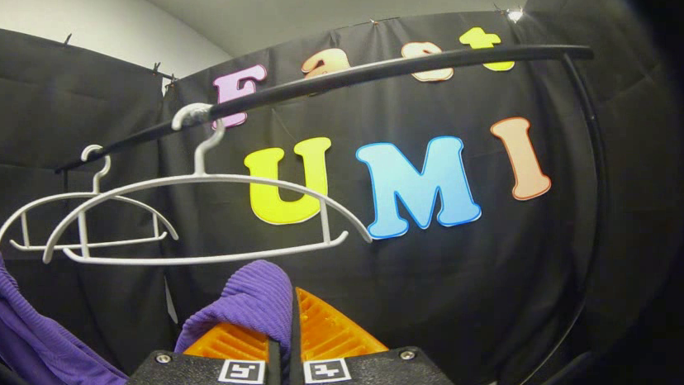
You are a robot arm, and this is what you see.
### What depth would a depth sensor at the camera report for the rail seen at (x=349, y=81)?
About 0.219 m from the camera.

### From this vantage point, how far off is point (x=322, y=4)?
1.965 m from the camera.

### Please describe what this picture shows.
A gripper holds a piece of purple ribbed fabric in front of two white hangers on a black rail, with colourful letters on a dark curtain behind.

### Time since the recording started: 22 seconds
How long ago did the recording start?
The recording started 22 seconds ago.

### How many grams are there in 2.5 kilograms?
There are 2,500 grams in 2.5 kilograms.

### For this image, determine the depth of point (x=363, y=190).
Its depth is about 0.793 m.

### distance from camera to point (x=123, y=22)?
Looks like 1.198 m.

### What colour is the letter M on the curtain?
Light blue

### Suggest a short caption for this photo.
Gripper holding purple fabric near hangers

